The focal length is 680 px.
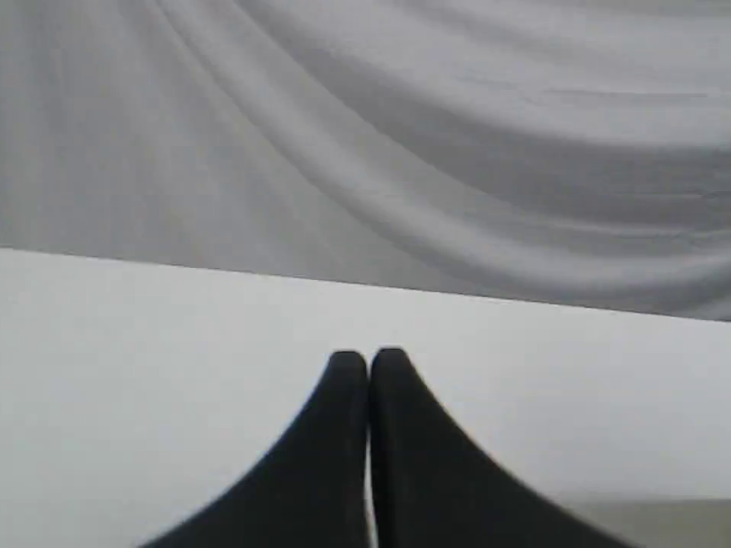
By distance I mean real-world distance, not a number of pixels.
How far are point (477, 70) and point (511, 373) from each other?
0.687 meters

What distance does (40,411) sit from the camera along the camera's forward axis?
46.4 cm

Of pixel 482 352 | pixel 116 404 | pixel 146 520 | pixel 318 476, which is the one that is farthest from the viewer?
pixel 482 352

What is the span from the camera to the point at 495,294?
124.5 cm

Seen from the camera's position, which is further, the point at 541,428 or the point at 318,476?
the point at 541,428

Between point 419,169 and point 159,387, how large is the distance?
0.770 meters

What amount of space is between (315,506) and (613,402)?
512mm

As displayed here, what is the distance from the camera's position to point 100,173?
1.266 meters

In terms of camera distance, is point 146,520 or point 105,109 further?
point 105,109

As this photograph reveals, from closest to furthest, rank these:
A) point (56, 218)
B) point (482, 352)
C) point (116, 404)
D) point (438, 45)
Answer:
point (116, 404)
point (482, 352)
point (438, 45)
point (56, 218)

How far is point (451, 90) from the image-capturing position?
112.2cm

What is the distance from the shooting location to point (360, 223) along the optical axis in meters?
1.235

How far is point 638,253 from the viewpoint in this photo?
118.8 cm

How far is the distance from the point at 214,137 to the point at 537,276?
625 millimetres

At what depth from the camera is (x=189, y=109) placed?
1191mm

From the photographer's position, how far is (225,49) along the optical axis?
1.141 m

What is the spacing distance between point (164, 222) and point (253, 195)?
0.186m

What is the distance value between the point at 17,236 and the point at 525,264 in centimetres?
97.4

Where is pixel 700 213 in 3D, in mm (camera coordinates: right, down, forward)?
(554, -101, 1144)

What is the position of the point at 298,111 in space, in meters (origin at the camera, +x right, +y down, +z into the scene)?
(-0.115, -0.281, 1.172)

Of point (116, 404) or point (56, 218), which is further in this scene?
point (56, 218)

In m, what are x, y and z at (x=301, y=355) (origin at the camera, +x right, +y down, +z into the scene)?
(-0.051, 0.065, 0.556)

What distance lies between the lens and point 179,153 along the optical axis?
1226 mm
